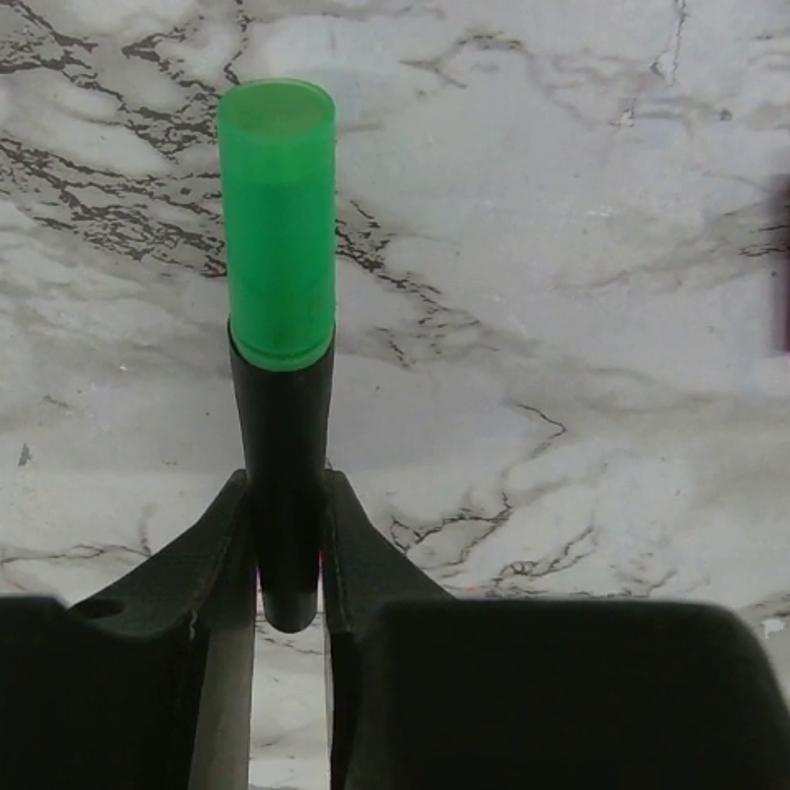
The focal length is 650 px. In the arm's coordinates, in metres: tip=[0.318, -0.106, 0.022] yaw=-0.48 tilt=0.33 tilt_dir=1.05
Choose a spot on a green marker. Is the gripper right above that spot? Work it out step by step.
Green marker: at (275, 122)
Where the gripper would land: (293, 484)
Error right in the image ≈ 0.001 m
Error up in the image ≈ 0.083 m
Image right, in the arm's axes = (cos(yaw), sin(yaw)) = (cos(-0.48), sin(-0.48)) = (0.887, -0.462)
Image up, in the arm's axes = (-sin(yaw), cos(yaw)) = (0.462, 0.887)
Move = error right × image right + error up × image up = 0.001 × (0.887, -0.462) + 0.083 × (0.462, 0.887) = (0.039, 0.073) m
New position = tip + move = (0.318, -0.106) + (0.039, 0.073) = (0.357, -0.033) m
Length of the move = √(0.039² + 0.073²) = 0.083 m
Lined up (within 0.02 m)? 0.083 ≥ 0.02, so no
